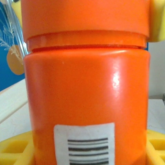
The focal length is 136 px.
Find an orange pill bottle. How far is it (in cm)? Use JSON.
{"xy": [86, 86], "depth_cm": 4.6}
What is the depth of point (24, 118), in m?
0.615
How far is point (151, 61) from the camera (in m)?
0.623
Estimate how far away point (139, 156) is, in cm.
5.7
